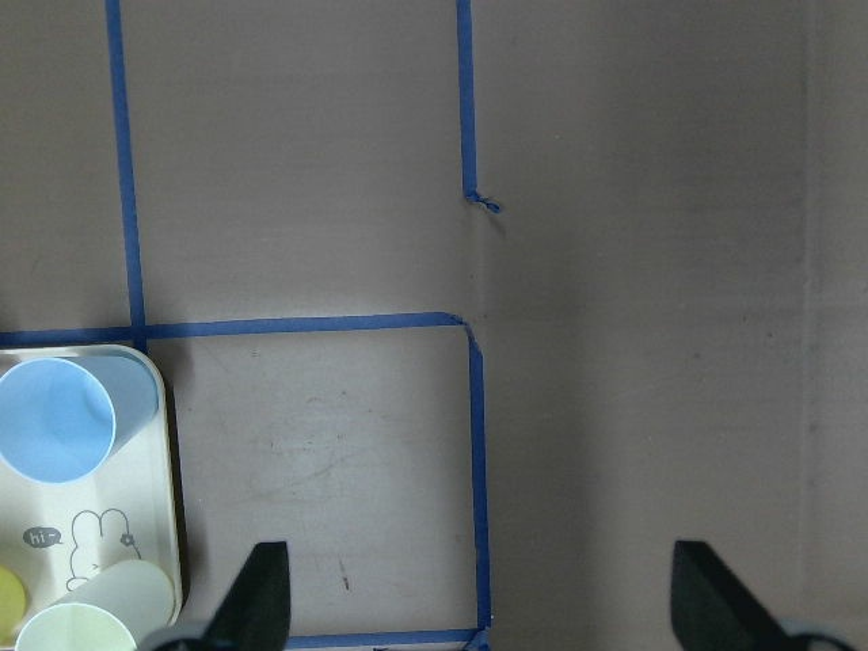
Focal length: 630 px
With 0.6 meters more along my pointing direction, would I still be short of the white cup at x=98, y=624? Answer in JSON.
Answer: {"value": false}
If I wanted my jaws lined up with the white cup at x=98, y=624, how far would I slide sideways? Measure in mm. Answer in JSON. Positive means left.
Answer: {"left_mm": 264}
